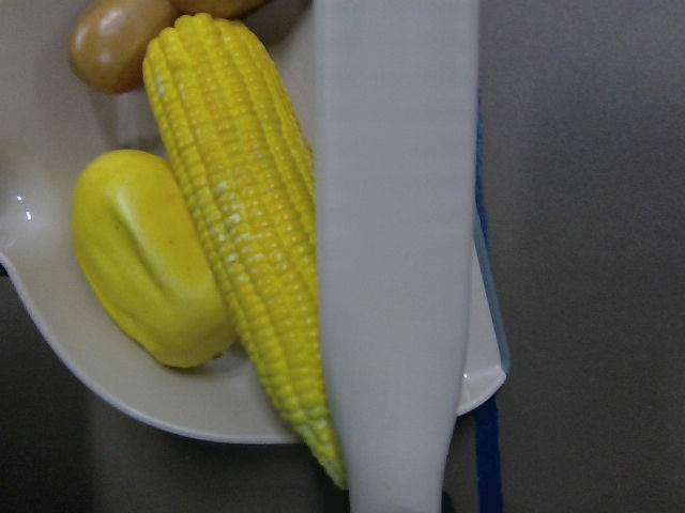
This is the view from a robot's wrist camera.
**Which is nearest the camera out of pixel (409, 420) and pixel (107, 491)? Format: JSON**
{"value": "pixel (409, 420)"}

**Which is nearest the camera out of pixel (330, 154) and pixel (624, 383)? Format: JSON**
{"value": "pixel (330, 154)"}

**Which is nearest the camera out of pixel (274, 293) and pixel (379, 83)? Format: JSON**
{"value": "pixel (379, 83)"}

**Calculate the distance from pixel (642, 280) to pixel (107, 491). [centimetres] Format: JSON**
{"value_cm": 28}

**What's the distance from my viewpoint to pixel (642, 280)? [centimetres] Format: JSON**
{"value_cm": 19}

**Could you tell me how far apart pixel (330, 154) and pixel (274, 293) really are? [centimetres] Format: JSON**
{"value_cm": 6}

